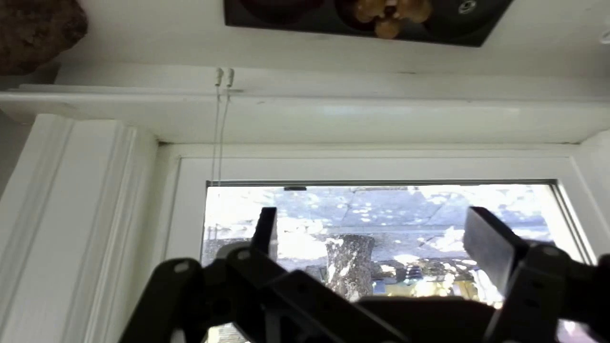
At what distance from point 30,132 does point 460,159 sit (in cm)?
51.1

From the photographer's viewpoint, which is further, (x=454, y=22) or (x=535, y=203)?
(x=535, y=203)

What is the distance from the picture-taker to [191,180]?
400mm

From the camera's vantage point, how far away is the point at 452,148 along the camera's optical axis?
0.49 m

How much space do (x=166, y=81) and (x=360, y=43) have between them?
0.757 feet

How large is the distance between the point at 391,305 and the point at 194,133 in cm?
36.9

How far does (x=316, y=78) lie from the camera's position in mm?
436

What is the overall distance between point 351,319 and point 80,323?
0.30 meters

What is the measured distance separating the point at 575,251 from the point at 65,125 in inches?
24.96

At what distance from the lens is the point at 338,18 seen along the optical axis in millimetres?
369

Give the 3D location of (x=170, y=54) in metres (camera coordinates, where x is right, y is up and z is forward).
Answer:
(-0.158, 0.139, 0.408)

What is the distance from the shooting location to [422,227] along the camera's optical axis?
0.44 metres

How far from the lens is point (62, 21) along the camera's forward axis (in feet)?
1.11

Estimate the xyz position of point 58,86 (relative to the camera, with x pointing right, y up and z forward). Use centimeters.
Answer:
(-26.1, 9.1, 36.8)

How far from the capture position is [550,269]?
10.6 cm

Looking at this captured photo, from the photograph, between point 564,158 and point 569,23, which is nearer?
point 569,23

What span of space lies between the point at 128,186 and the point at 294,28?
0.24 metres

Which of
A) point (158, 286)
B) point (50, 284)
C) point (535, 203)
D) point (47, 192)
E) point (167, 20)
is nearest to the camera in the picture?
point (158, 286)

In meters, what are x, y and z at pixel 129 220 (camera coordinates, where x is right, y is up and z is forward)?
(-0.177, -0.047, 0.351)

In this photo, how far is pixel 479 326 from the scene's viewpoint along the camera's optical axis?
8.6 centimetres

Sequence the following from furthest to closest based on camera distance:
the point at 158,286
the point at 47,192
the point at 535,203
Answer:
1. the point at 535,203
2. the point at 47,192
3. the point at 158,286

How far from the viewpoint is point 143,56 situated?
40.8 cm

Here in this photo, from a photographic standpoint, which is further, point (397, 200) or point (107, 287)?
point (397, 200)
